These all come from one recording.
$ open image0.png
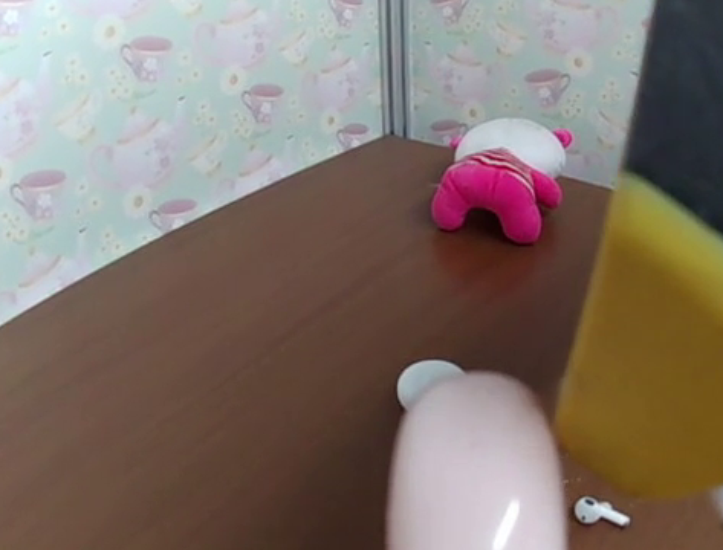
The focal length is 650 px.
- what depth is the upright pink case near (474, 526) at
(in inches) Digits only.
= 2.4
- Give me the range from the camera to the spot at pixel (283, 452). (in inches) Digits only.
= 16.0
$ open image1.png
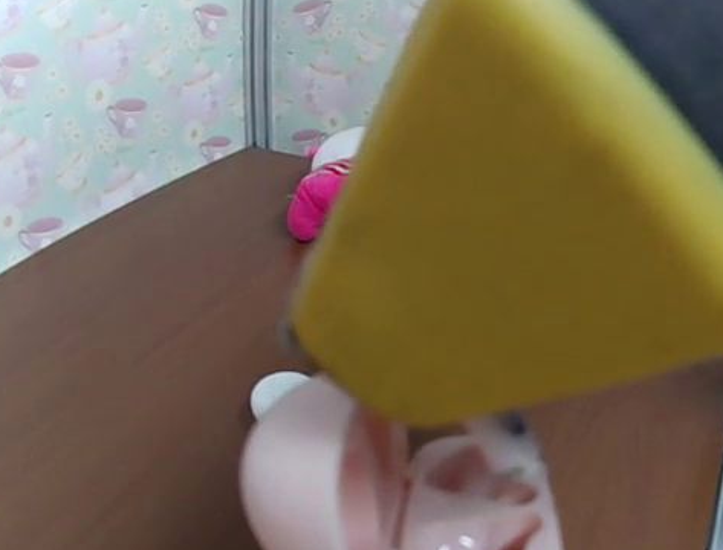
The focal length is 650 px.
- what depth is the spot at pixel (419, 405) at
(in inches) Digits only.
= 2.1
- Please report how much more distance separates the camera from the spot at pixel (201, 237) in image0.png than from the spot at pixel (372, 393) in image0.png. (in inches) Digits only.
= 9.7
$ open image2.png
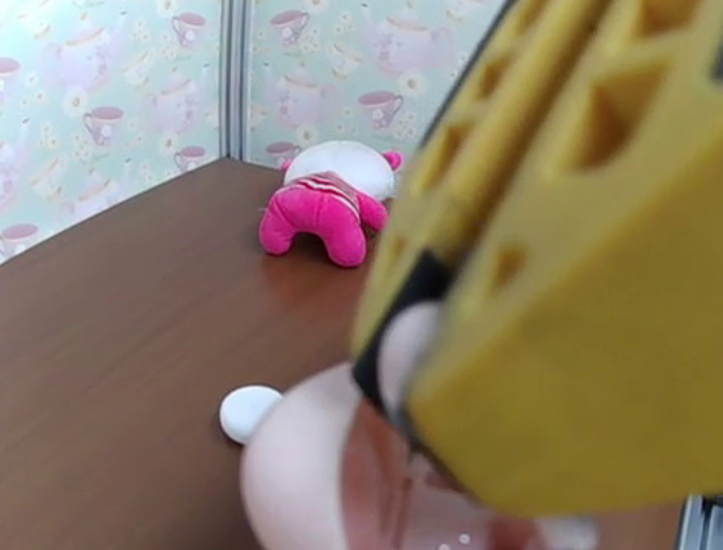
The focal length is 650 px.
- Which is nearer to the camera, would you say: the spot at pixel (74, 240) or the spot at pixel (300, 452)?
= spot at pixel (300, 452)
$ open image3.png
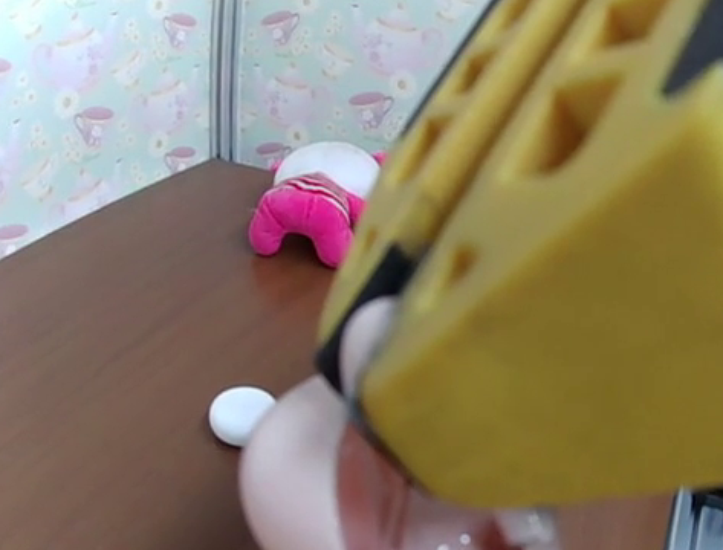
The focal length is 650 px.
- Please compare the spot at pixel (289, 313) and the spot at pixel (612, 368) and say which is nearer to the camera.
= spot at pixel (612, 368)
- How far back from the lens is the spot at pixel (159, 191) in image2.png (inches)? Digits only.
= 32.3
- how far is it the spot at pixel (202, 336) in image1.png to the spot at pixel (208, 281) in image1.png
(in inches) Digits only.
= 3.5
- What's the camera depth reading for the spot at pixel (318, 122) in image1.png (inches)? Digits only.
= 37.8
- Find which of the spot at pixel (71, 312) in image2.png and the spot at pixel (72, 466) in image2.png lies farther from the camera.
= spot at pixel (71, 312) in image2.png
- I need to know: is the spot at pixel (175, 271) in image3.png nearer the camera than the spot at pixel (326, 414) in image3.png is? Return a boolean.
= False
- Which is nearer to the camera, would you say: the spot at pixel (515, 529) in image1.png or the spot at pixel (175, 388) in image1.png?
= spot at pixel (515, 529) in image1.png
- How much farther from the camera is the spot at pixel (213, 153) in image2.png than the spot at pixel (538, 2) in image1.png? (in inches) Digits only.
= 37.7
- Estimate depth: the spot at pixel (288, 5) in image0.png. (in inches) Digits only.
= 31.8
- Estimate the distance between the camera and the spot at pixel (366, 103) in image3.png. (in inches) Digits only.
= 34.2
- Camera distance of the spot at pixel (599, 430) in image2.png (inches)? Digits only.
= 1.6
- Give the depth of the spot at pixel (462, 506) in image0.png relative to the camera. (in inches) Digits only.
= 2.4
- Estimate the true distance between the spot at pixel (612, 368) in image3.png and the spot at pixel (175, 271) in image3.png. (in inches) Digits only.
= 24.8
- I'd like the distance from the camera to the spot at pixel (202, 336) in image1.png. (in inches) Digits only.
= 20.5
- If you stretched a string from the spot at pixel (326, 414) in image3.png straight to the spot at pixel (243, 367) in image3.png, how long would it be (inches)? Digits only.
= 17.2
